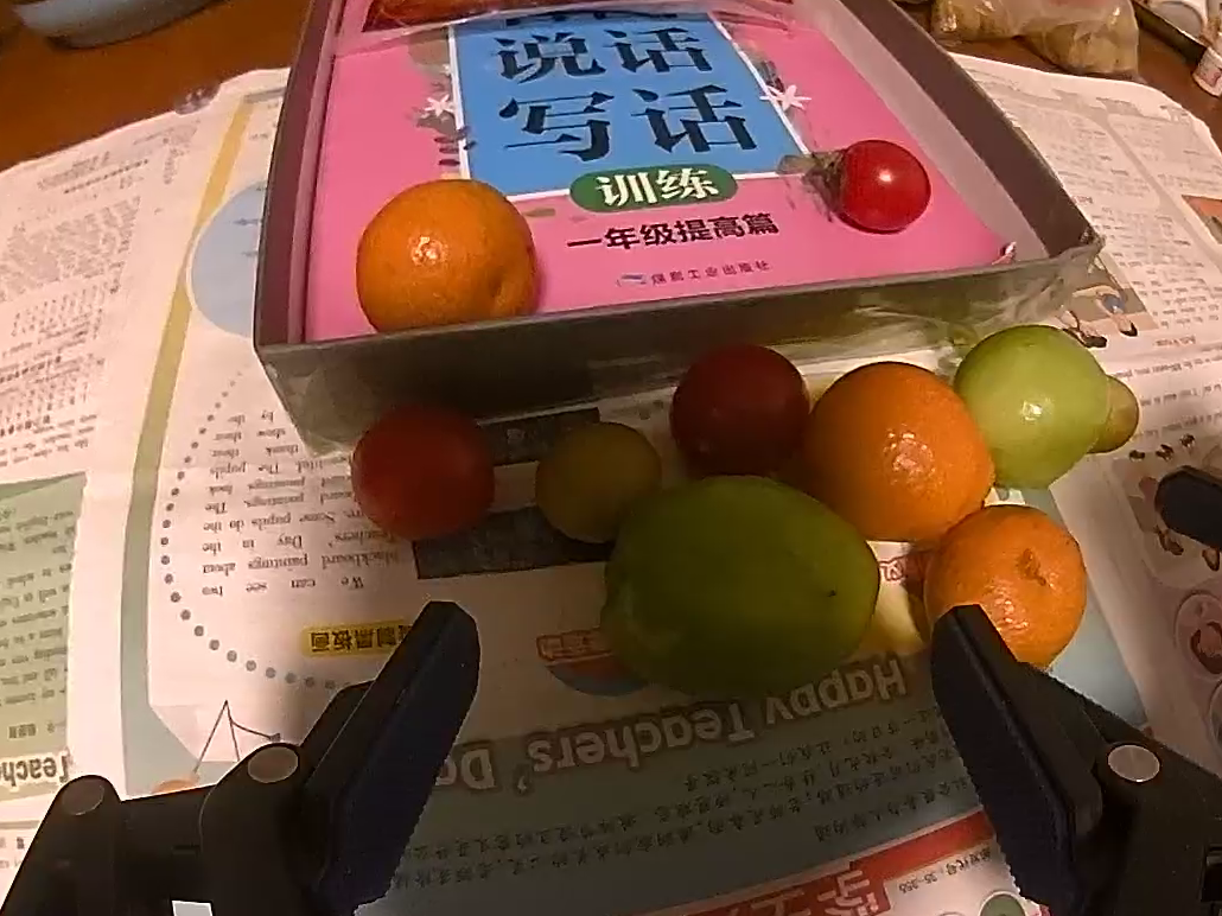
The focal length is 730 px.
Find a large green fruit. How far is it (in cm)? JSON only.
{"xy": [737, 581], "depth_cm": 12.4}
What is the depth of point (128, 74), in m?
0.234
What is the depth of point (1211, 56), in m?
0.399
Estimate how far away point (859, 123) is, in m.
0.256
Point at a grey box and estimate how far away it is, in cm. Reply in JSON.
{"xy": [679, 335], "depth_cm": 16.2}
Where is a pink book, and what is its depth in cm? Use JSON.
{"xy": [726, 224], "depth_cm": 21.0}
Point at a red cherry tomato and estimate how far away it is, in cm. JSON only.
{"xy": [879, 185], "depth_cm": 20.3}
